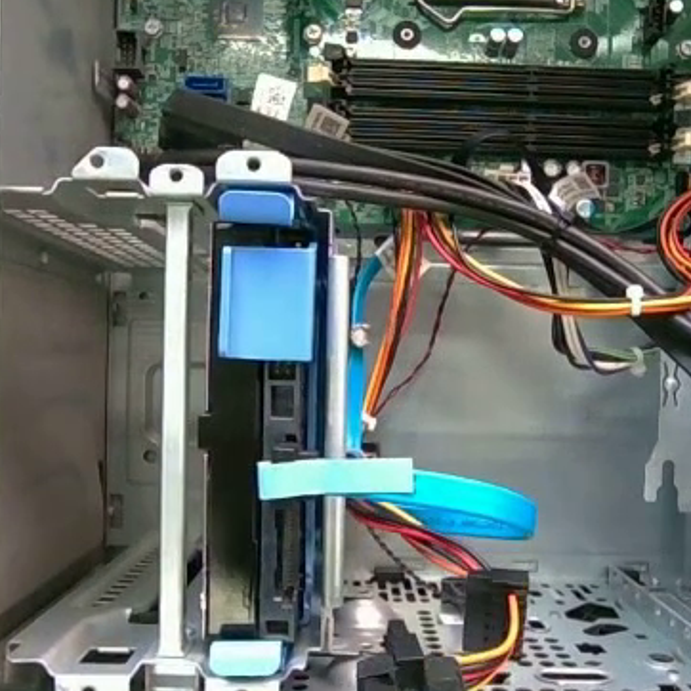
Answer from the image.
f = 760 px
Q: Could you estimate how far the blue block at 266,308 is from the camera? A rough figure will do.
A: I'd estimate 0.17 m.
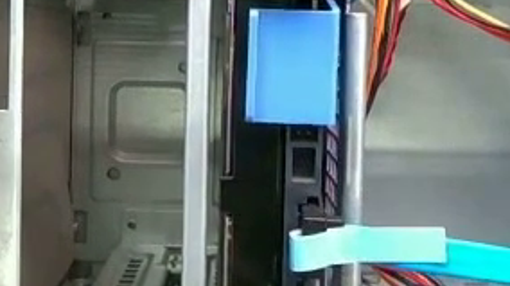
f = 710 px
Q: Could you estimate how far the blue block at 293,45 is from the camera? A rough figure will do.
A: I'd estimate 0.16 m.
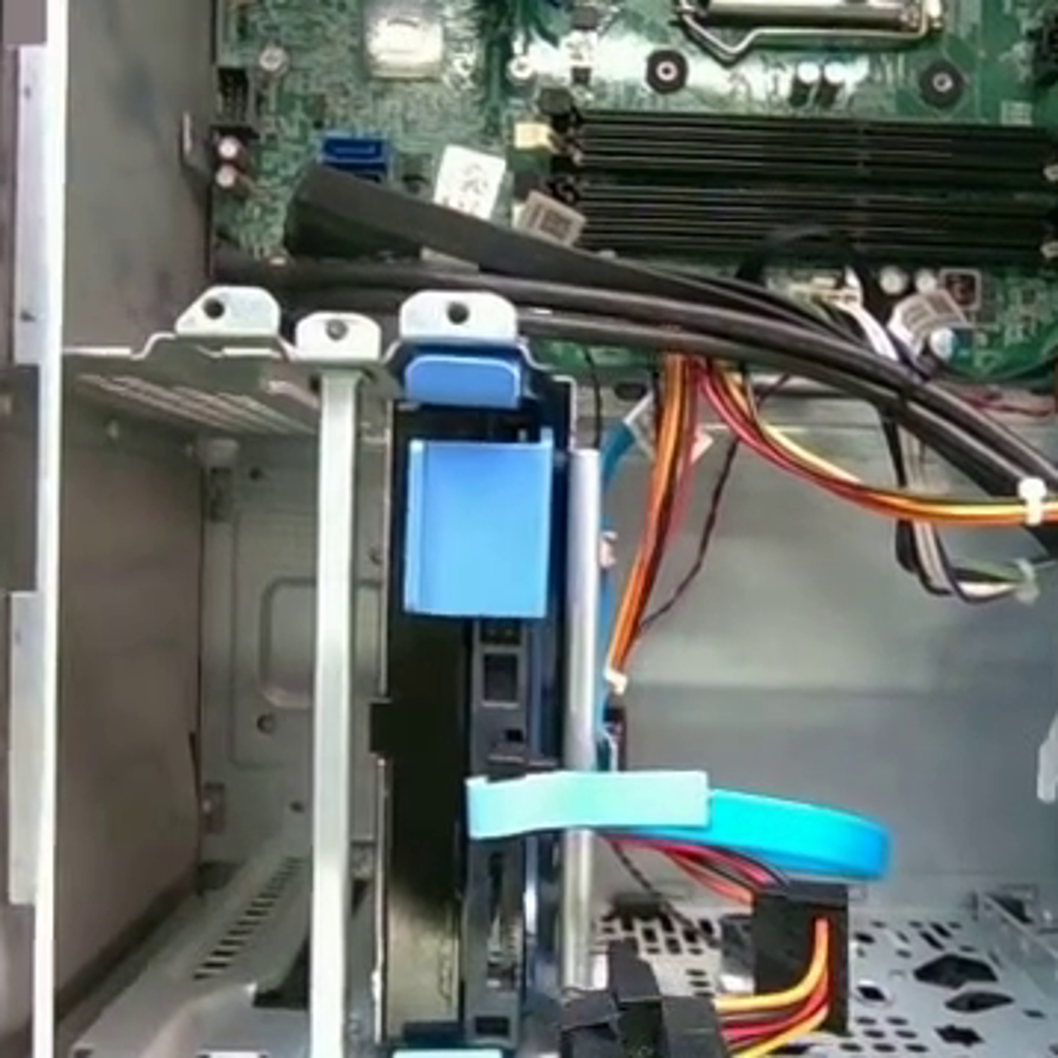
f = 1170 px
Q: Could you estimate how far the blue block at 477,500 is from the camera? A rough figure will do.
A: I'd estimate 0.17 m.
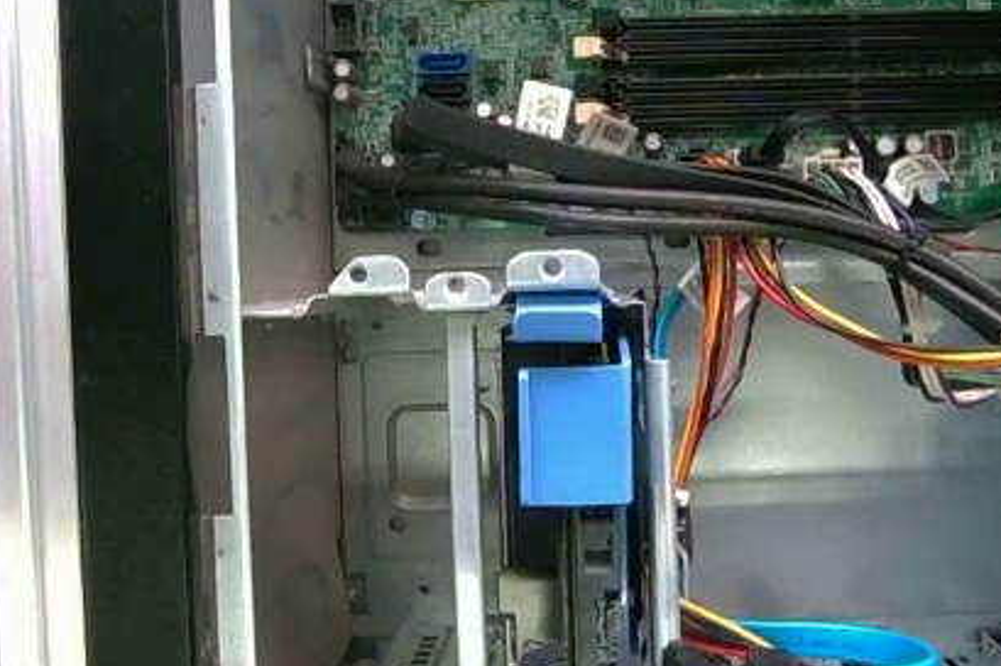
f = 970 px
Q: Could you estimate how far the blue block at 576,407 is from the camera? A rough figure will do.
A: I'd estimate 0.18 m.
